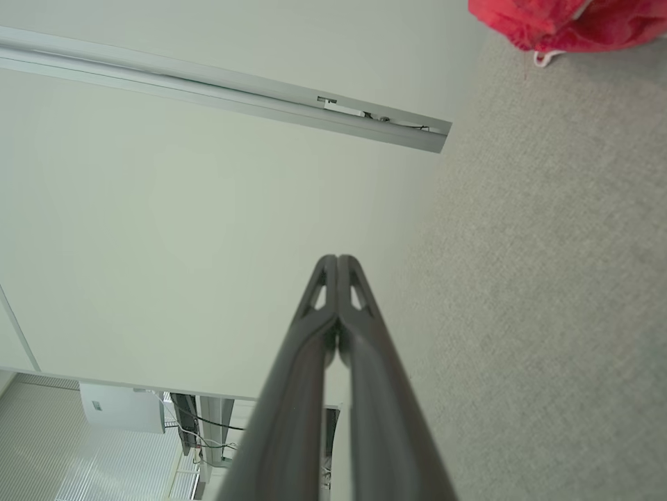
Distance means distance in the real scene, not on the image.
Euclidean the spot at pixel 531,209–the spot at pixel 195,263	80.5 centimeters
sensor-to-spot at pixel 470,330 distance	24.0 centimeters
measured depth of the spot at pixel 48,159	68.5 centimeters
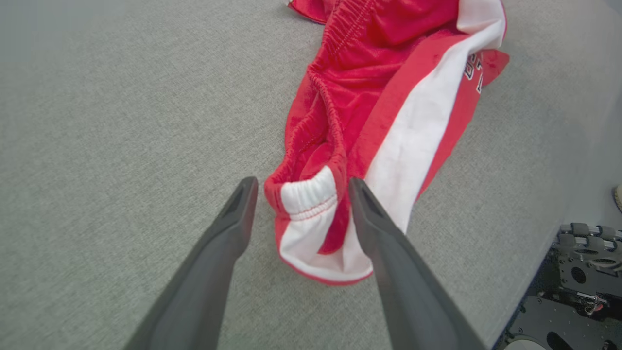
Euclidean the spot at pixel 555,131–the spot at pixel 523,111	3.2 centimeters
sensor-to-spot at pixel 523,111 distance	21.1 centimeters
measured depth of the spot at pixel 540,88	22.5 centimeters
